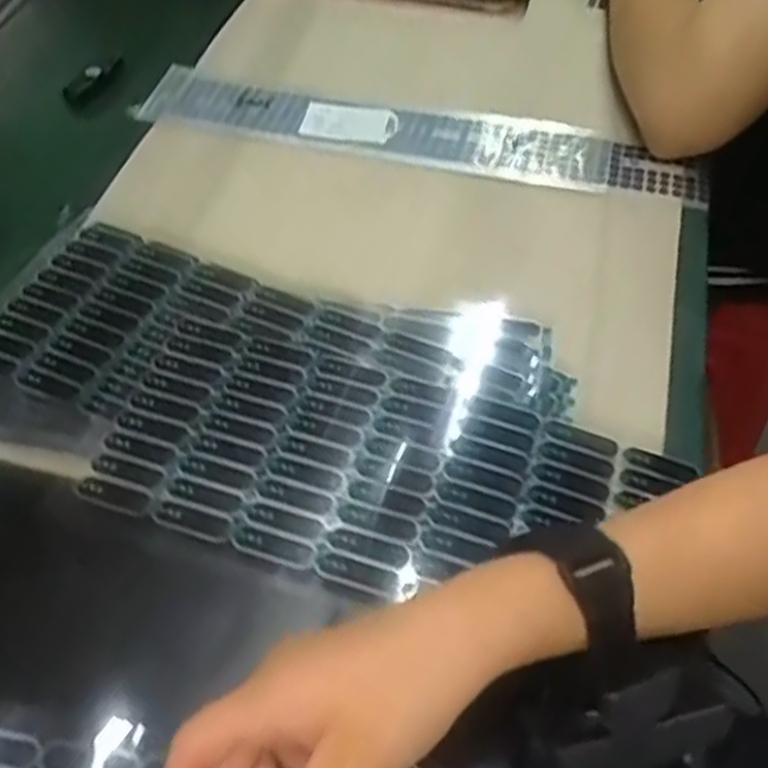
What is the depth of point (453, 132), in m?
0.562
